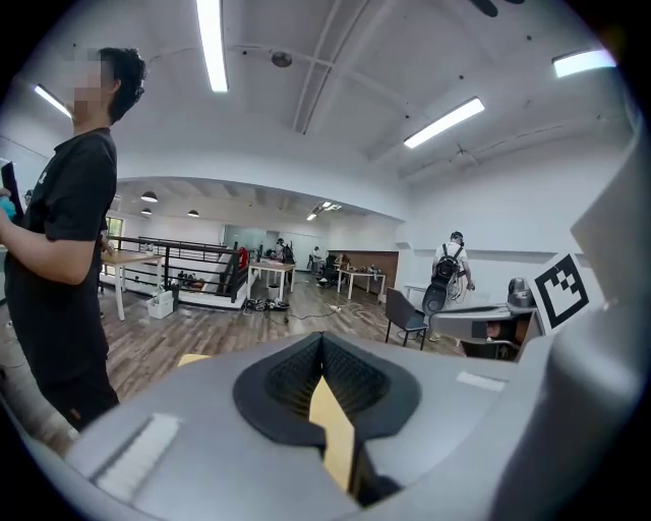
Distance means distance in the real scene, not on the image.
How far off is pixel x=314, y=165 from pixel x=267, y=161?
93 cm.
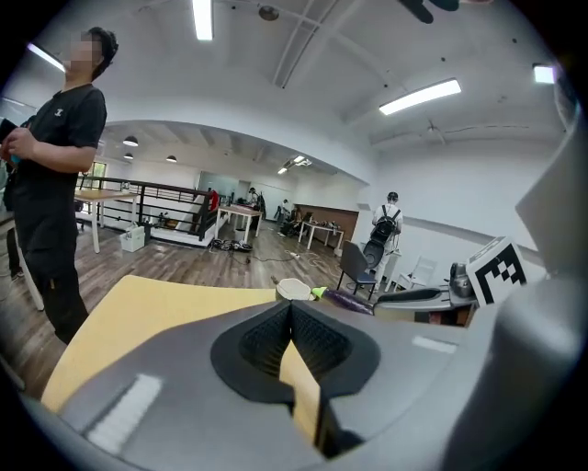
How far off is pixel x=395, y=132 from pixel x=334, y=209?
329 cm.
